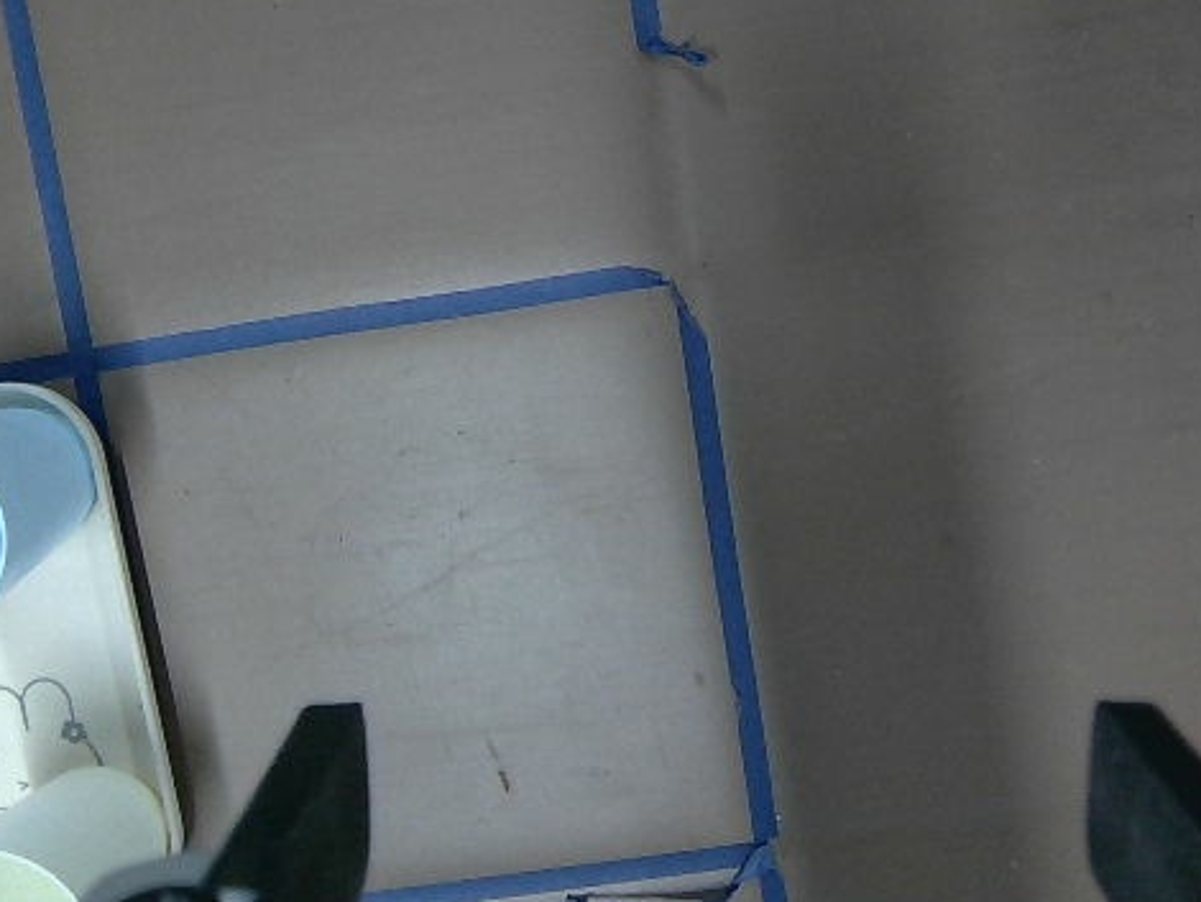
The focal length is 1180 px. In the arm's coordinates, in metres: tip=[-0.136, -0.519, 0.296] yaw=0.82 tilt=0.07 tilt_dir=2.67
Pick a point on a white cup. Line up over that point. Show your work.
White cup: at (37, 857)
Spot straight below the gripper: (701, 412)
Gap right in the picture ≈ -0.231 m
Gap up in the picture ≈ -0.141 m
Picture right, in the arm's axes = (cos(yaw), sin(yaw)) = (cos(0.82), sin(0.82)) = (0.682, 0.731)
Picture up, in the arm's axes = (-sin(yaw), cos(yaw)) = (-0.731, 0.682)
Move = gap right · picture right + gap up · picture up = -0.231 · (0.682, 0.731) + (-0.141) · (-0.731, 0.682) = (-0.054, -0.265) m
Target = tip + move = (-0.136, -0.519) + (-0.054, -0.265) = (-0.190, -0.784) m
Length of the move = √((-0.054)² + (-0.265)²) = 0.270 m
Already lined up (within 0.02 m)? 0.270 ≥ 0.02, so no
